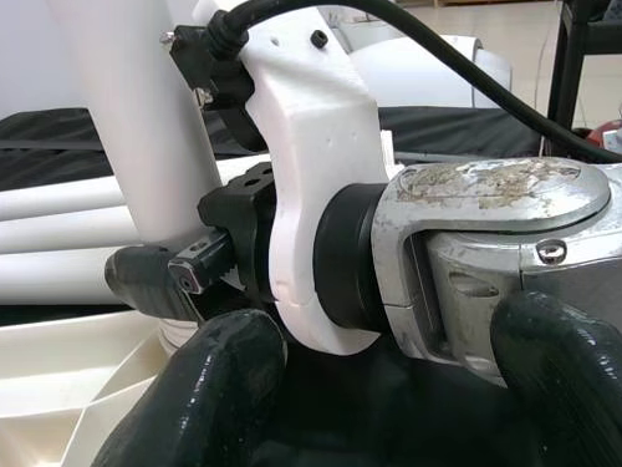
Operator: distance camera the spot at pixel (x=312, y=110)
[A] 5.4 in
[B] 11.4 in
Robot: [A] 5.4 in
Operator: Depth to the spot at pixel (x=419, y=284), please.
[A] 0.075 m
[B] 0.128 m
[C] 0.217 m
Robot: [B] 0.128 m
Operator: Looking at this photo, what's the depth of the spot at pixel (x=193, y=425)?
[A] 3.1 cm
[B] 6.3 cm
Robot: [B] 6.3 cm
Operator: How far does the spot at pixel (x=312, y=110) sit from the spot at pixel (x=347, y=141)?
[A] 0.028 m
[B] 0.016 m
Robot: [B] 0.016 m
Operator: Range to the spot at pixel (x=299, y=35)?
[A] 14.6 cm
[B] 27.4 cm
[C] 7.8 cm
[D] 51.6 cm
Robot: [A] 14.6 cm
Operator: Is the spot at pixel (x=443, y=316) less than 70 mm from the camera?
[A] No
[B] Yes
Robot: [A] No
